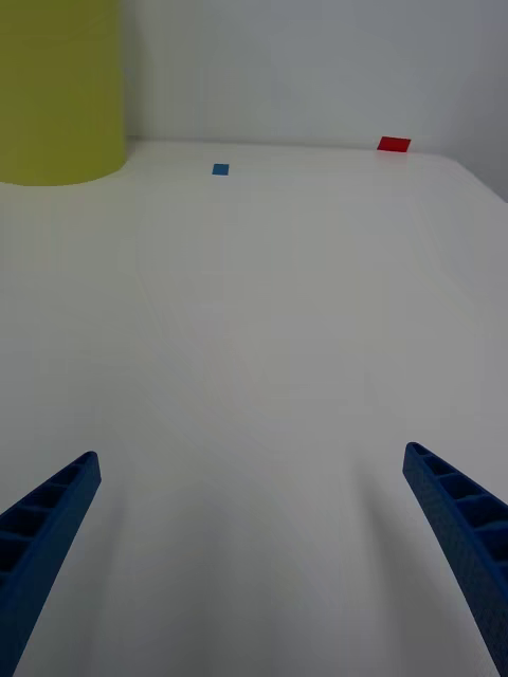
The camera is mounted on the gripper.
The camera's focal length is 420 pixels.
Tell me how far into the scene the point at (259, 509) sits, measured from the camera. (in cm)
18.5 centimeters

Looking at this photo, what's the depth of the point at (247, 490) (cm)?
19.2 centimeters

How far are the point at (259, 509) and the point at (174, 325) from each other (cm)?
14.0 centimeters

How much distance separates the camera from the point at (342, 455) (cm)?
20.8 centimeters

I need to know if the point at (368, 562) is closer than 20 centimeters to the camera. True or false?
true

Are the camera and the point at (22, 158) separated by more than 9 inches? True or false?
true

